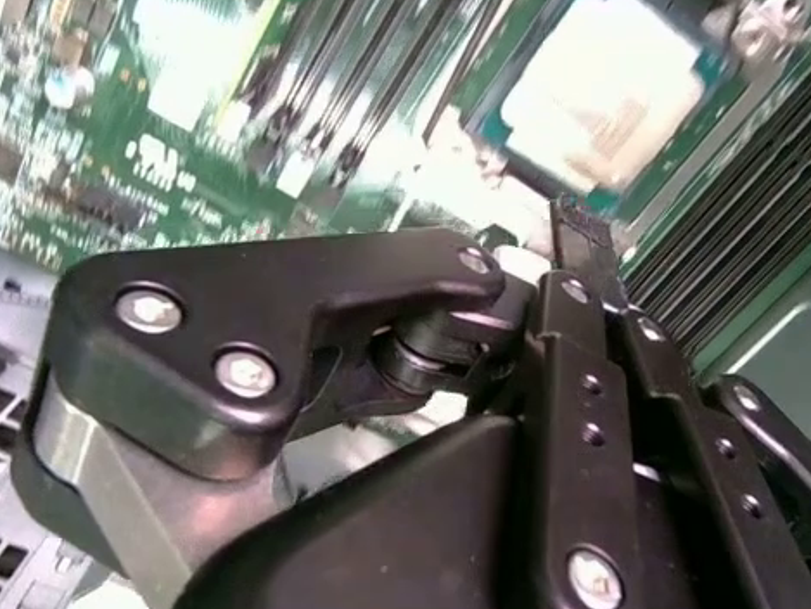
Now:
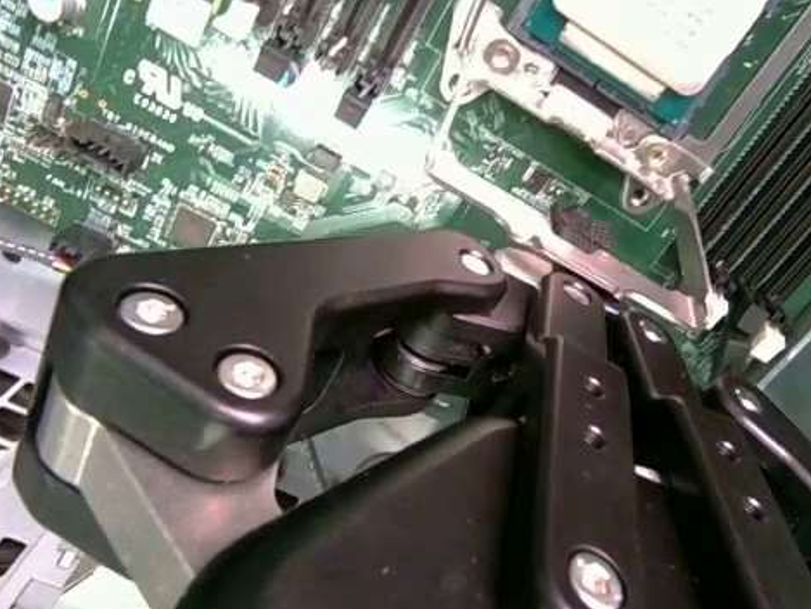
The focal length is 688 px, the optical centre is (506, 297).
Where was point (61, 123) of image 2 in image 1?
[66, 187]
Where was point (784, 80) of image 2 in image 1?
[696, 180]
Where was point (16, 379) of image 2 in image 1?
[12, 396]
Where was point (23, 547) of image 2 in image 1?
[26, 552]
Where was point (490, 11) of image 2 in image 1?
[449, 114]
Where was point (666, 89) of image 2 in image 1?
[598, 183]
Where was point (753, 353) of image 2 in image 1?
hidden
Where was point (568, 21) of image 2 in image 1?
[512, 131]
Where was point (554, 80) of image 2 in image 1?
[502, 173]
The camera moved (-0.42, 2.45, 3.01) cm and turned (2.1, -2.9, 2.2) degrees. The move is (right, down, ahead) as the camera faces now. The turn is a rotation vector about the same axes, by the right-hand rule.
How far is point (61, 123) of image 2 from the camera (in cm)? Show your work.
Match in image 1: (66, 187)
Lens distortion: small
With the camera's turn undone = (66, 187) rotated by (-2.1, 2.9, -2.2) degrees = (112, 231)
Disparity in y = 231 - 123 = 108 px
Pixels from centre = 231 - 297 = -66 px
Depth = (focal length * move down - pixels from centre * move ahead) / disparity = (688 * 2.45 - (-66) * 3.01) / 108 = (1685.6 - (-198.66)) / 108 = 1884.26 / 108 = 17.4 cm
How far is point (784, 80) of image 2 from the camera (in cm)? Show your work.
Match in image 1: (696, 180)
Lens distortion: small
With the camera's turn undone = (696, 180) rotated by (-2.1, 2.9, -2.2) degrees = (729, 196)
Disparity in y = 196 - 80 = 116 px
Pixels from centre = 196 - 297 = -101 px
Depth = (focal length * move down - pixels from centre * move ahead) / disparity = (688 * 2.45 - (-101) * 3.01) / 116 = (1685.6 - (-304.01)) / 116 = 1989.61 / 116 = 17.2 cm
